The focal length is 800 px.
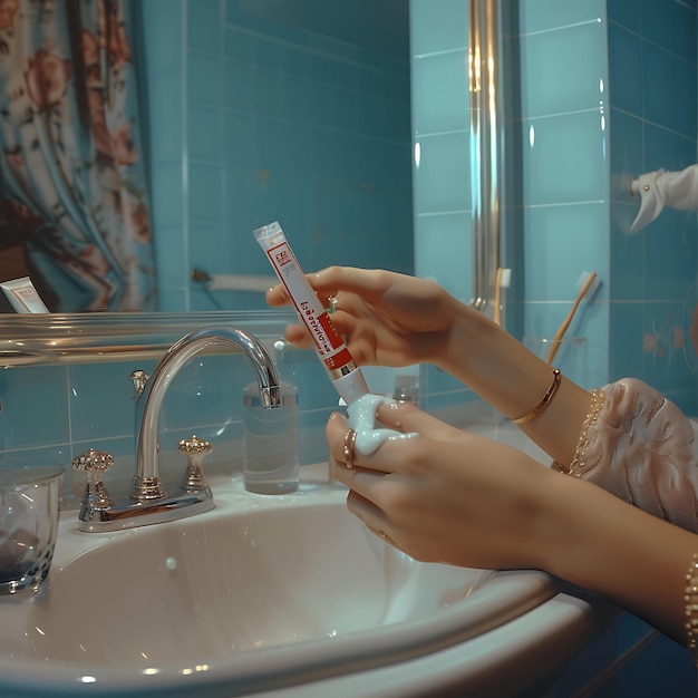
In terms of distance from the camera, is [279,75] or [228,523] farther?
[279,75]

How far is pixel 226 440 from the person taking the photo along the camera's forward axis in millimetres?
904

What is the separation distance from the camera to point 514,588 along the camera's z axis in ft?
1.58

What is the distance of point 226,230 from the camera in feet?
2.90

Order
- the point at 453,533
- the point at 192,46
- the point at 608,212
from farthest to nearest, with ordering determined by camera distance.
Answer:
the point at 608,212 → the point at 192,46 → the point at 453,533

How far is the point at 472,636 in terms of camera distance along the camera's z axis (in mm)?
438

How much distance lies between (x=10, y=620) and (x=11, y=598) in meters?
0.03

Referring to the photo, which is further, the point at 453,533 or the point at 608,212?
the point at 608,212

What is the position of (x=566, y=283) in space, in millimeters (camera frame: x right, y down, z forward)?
(353, -106, 1287)

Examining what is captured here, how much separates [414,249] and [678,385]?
1.90 ft

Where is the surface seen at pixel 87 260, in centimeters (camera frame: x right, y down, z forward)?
(-25, -8, 75)

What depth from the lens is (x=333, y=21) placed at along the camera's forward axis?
102cm

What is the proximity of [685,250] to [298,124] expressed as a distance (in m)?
0.77

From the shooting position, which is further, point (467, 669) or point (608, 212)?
point (608, 212)

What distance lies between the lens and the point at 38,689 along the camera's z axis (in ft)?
1.20

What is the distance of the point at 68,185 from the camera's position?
2.41ft

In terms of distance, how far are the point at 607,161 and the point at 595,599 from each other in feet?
2.92

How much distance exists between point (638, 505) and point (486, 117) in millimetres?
815

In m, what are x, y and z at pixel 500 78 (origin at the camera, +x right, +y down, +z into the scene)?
(0.25, -0.44, 1.30)

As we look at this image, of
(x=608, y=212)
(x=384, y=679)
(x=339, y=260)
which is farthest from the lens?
(x=608, y=212)

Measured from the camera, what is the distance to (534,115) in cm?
131

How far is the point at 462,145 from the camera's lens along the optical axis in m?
1.27

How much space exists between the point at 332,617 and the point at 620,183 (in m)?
0.85
